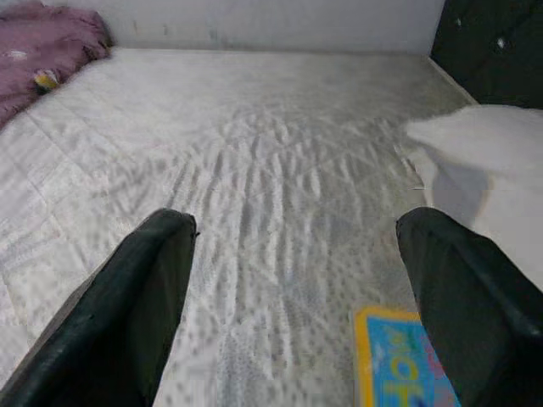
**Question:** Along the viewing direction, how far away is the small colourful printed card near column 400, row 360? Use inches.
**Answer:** The camera is 16.2 in from the small colourful printed card near column 400, row 360.

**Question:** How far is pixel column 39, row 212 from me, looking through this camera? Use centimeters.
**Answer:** Its depth is about 60.4 cm.

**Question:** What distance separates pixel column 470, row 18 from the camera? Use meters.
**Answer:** About 1.025 m from the camera.

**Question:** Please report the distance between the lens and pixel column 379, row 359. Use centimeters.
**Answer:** Somewhere near 41.0 cm.

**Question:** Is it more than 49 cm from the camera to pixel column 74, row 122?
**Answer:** Yes

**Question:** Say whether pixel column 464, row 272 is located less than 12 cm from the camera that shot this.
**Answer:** Yes

